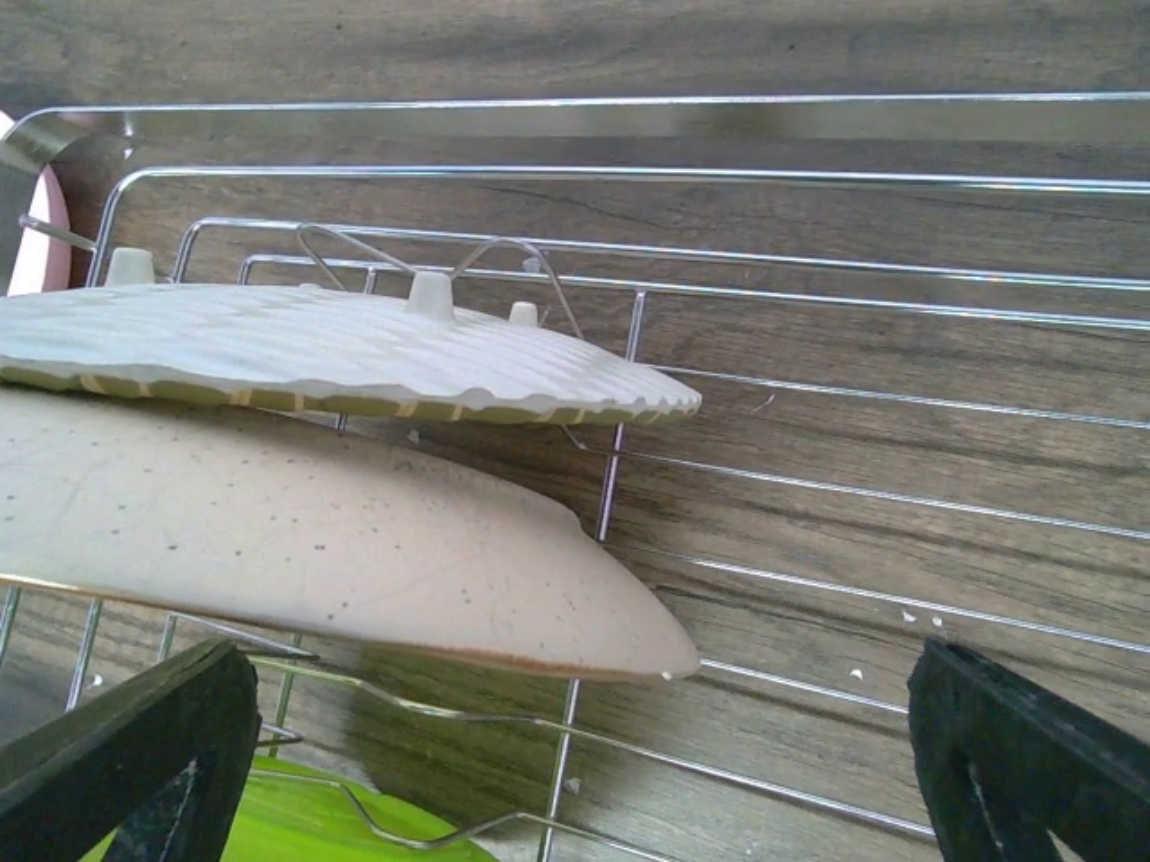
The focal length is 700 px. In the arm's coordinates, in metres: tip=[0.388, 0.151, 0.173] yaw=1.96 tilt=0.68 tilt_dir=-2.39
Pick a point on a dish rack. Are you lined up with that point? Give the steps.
Dish rack: at (911, 458)
Going straight down, the gripper lands at: (707, 614)
Gap right in the image: about 0.069 m
Gap up in the image: about 0.052 m
Image right, in the arm's axes = (cos(yaw), sin(yaw)) = (cos(1.96), sin(1.96)) = (-0.379, 0.925)
Image up, in the arm's axes = (-sin(yaw), cos(yaw)) = (-0.925, -0.379)
Move = gap right * image right + gap up * image up = 0.069 * (-0.379, 0.925) + 0.052 * (-0.925, -0.379) = (-0.074, 0.044) m
Goal = tip + move = (0.388, 0.151) + (-0.074, 0.044) = (0.314, 0.195) m
Length of the move = sqrt((-0.074)^2 + 0.044^2) = 0.086 m
Lined up (within 0.02 m)? 0.086 >= 0.02, so no
